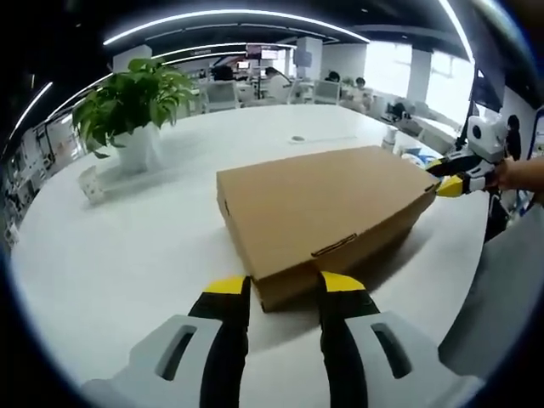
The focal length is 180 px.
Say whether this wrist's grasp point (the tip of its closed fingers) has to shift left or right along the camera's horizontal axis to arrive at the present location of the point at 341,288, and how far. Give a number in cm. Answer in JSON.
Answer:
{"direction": "right", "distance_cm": 3.5}

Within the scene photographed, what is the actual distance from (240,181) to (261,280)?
0.362 ft

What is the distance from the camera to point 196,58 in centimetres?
425.4

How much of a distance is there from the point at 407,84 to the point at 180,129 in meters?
5.316

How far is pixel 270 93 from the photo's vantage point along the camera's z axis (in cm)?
245.2

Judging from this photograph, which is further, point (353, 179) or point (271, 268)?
point (353, 179)

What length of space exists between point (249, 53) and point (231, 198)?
351.6 cm

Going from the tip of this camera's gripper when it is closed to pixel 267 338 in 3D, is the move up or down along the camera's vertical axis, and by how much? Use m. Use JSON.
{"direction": "down", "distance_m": 0.096}

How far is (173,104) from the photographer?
1.151 ft

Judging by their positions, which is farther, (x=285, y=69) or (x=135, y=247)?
(x=285, y=69)

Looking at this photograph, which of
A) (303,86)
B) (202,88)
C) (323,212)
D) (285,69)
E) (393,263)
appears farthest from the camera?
(285,69)

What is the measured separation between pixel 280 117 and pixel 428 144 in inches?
94.36

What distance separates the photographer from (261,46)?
96.48 inches

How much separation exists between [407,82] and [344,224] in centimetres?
545.3

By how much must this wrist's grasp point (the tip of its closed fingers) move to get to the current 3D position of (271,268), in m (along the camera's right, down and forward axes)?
(-0.003, -0.007, -0.019)

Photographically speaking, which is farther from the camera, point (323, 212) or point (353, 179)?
point (353, 179)

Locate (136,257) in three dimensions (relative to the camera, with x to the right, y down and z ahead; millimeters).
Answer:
(-221, 93, 200)

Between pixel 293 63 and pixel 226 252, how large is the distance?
3.839 meters

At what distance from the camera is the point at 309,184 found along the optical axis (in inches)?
6.97

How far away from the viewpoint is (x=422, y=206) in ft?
0.589

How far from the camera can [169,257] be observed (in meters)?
0.210

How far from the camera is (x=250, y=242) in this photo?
122 millimetres

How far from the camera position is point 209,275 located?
0.649 feet

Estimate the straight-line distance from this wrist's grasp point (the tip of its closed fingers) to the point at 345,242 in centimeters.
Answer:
5.3

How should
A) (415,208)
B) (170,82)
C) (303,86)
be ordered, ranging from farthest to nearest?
(303,86) > (170,82) > (415,208)

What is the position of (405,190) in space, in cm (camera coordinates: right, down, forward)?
(14.2, -0.7, 16.9)

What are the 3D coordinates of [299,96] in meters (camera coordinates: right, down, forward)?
(0.395, -2.007, 3.192)
